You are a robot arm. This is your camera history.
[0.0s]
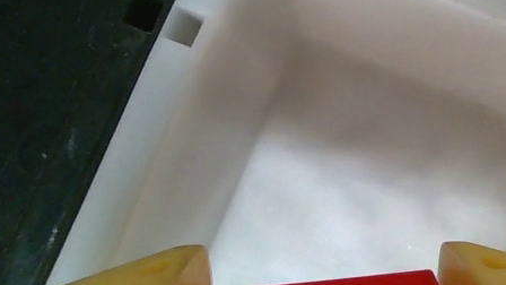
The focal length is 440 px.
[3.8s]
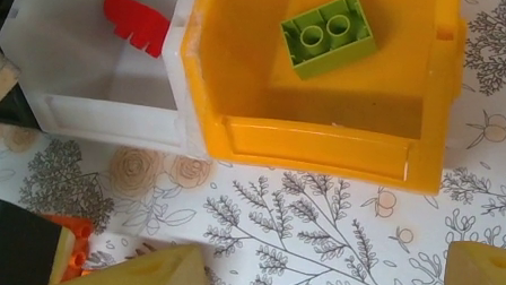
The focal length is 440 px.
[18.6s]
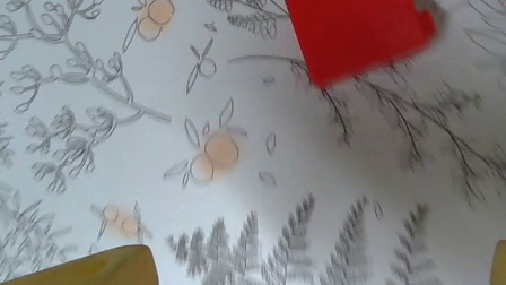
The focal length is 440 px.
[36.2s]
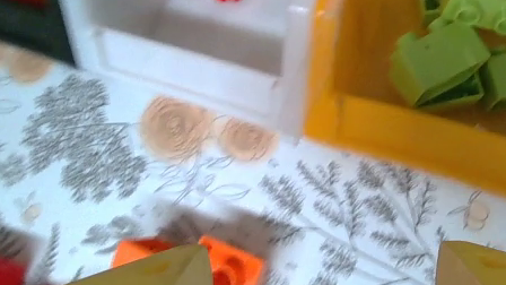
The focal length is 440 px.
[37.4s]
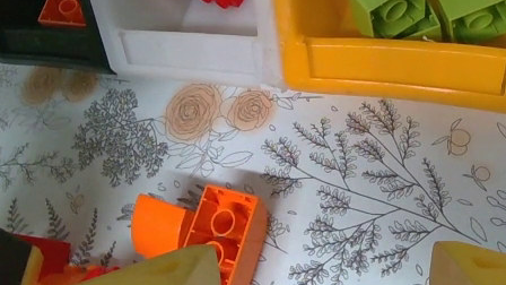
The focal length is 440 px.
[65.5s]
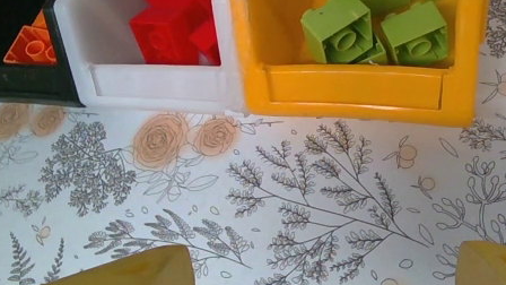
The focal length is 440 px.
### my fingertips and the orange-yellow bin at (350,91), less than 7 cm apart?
No

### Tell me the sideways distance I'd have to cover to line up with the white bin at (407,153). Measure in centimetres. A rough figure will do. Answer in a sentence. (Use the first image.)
The left/right displacement of the white bin at (407,153) relative to the tool tip is 3 cm right.

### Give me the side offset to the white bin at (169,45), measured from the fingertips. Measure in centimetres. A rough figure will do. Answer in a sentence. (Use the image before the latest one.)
The horizontal offset in the image from the tool tip to the white bin at (169,45) is 8 cm left.

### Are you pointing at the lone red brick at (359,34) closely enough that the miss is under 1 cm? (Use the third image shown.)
No

